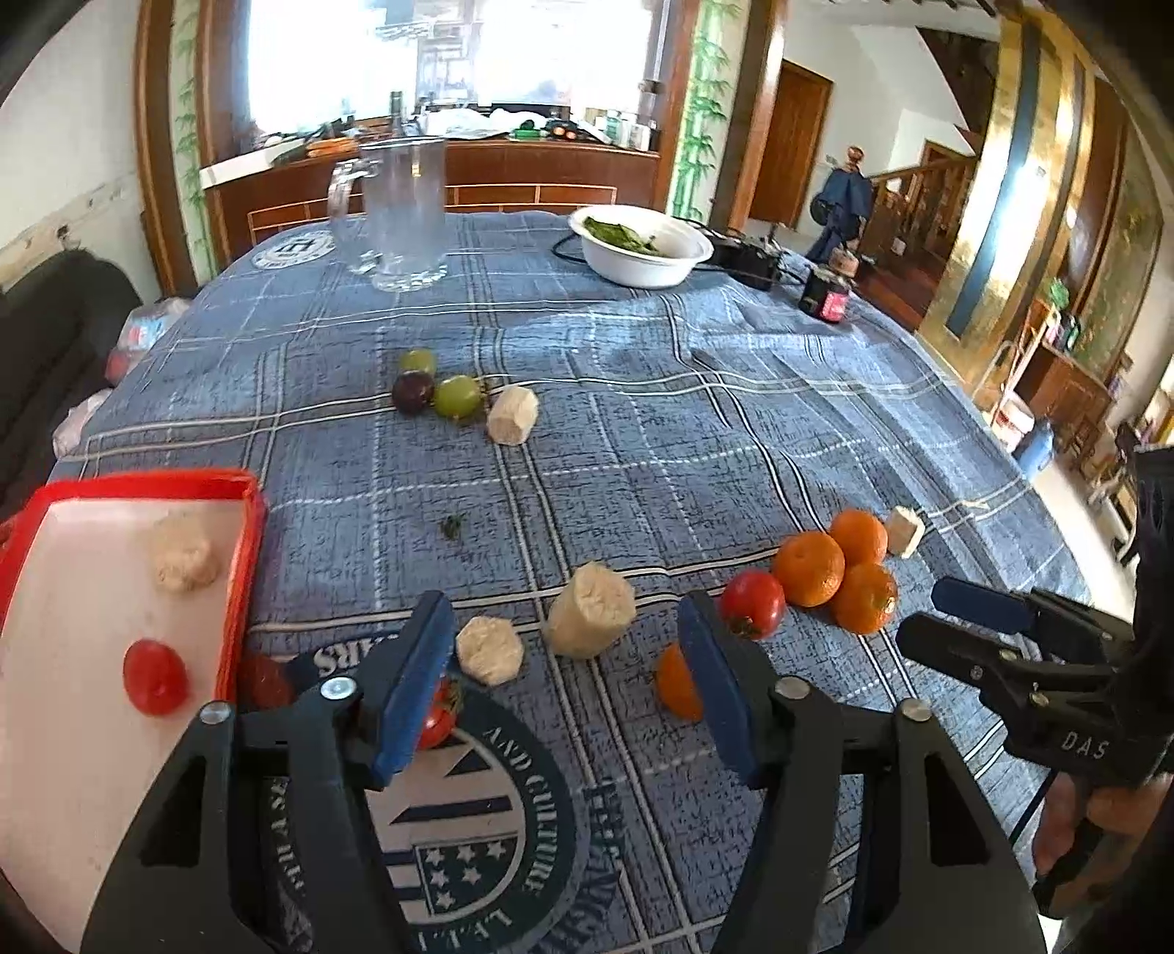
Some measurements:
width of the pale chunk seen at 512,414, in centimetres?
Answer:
2.6
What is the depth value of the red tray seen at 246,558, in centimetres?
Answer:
15.6
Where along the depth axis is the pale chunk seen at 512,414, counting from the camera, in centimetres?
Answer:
24.2
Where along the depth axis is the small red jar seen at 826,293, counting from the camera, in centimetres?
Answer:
43.5
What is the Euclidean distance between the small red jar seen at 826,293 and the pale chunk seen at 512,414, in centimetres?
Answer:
43.0
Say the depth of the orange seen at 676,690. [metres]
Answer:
0.147
